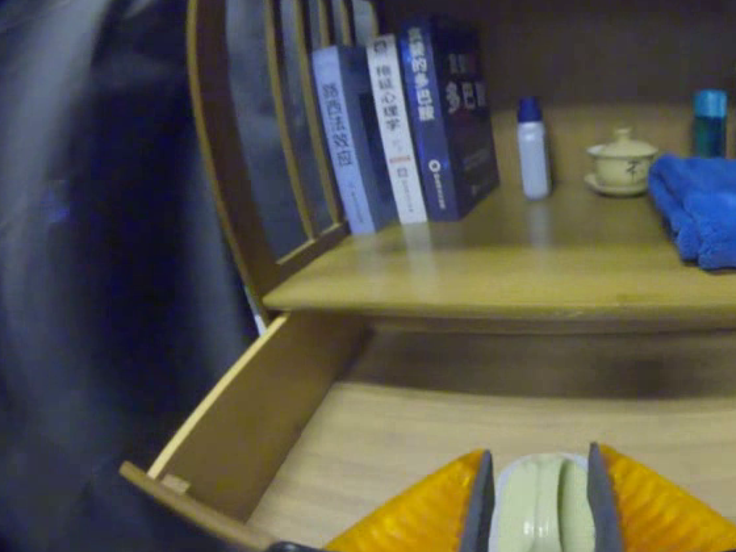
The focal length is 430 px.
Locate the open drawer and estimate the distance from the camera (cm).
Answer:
[256, 413], 34.2 cm

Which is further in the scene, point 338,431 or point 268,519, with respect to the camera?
point 338,431

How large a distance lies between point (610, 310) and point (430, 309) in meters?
0.124

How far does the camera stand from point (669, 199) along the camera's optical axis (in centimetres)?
28.6

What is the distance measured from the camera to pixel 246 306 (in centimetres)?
77.8

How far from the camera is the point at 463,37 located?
0.440 m

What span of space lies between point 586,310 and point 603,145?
34.6cm

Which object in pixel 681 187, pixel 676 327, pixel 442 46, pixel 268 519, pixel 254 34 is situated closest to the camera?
pixel 681 187

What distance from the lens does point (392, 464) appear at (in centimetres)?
31.9

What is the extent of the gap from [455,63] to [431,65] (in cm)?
5.7

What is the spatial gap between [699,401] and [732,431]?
45 millimetres

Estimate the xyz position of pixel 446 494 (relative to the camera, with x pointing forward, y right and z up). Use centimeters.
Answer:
(10.4, 1.6, -6.9)

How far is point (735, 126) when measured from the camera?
0.360m

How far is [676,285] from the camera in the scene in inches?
8.93

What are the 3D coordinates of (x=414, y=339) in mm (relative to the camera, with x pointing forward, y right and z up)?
(478, 51, -81)

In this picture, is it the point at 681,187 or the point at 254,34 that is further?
the point at 254,34

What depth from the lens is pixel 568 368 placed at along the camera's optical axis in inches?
13.81

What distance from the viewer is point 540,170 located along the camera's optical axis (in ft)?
1.469
